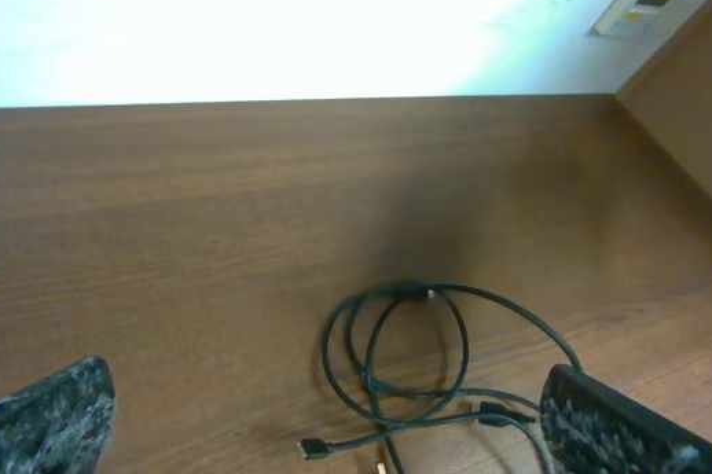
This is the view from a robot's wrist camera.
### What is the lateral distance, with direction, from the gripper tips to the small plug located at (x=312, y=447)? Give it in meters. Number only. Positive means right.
-0.019

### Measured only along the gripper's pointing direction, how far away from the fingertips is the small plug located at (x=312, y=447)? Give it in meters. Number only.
0.181

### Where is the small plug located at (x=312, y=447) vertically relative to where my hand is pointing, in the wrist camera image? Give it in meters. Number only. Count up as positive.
-0.255

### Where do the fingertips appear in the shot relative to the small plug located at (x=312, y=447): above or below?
above

